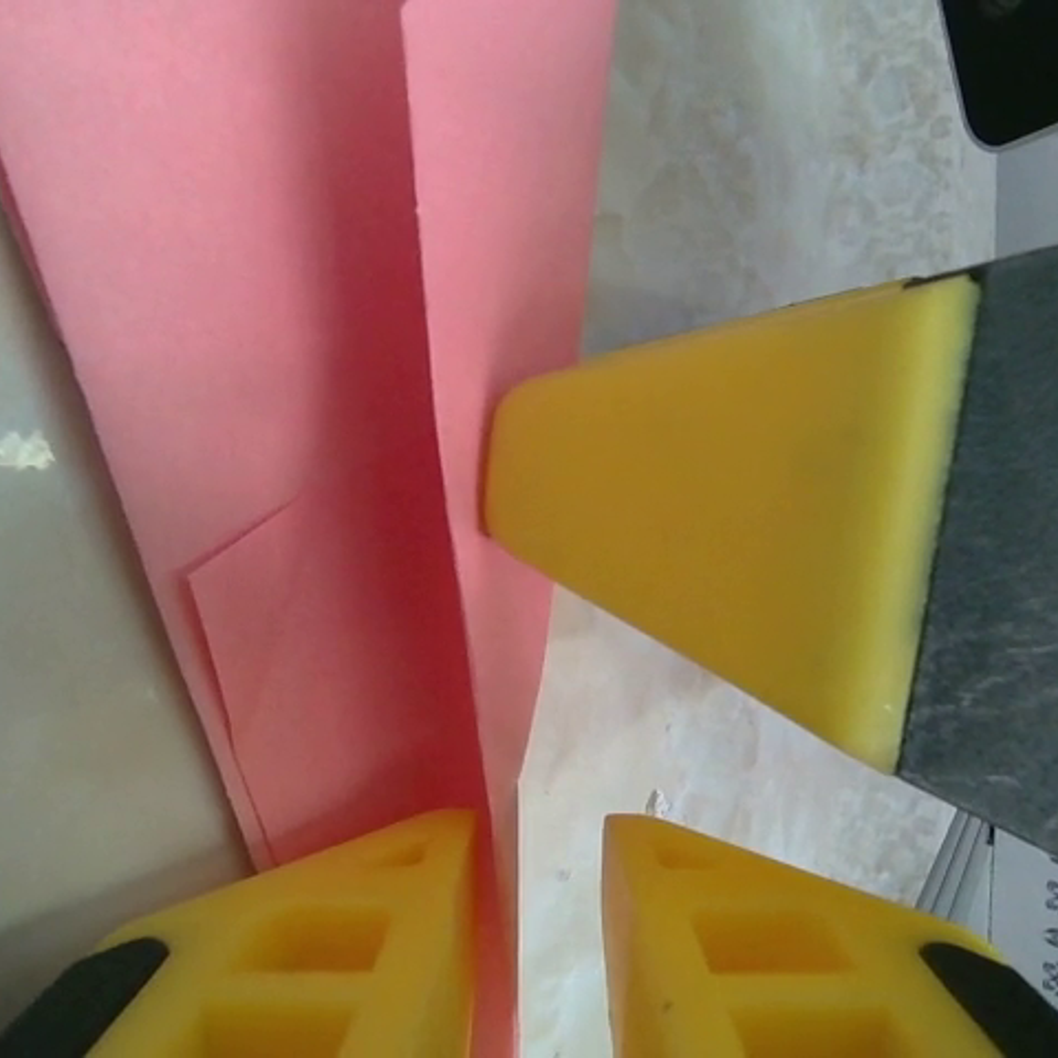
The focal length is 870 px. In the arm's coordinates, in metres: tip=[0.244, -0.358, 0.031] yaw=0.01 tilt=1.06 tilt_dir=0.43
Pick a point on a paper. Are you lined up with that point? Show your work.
Paper: at (219, 177)
Where the gripper would land if lowered straight down: (454, 828)
Error right in the picture ≈ -0.027 m
Error up in the picture ≈ 0.065 m
Picture right, in the arm's axes = (cos(yaw), sin(yaw)) = (cos(0.01), sin(0.01)) = (1.000, 0.010)
Picture up, in the arm's axes = (-sin(yaw), cos(yaw)) = (-0.010, 1.000)
Move = error right × picture right + error up × picture up = -0.027 × (1.000, 0.010) + 0.065 × (-0.010, 1.000) = (-0.028, 0.065) m
Goal = tip + move = (0.244, -0.358) + (-0.028, 0.065) = (0.216, -0.293) m
Length of the move = √((-0.028)² + 0.065²) = 0.071 m
Lined up (within 0.02 m)? 0.071 ≥ 0.02, so no
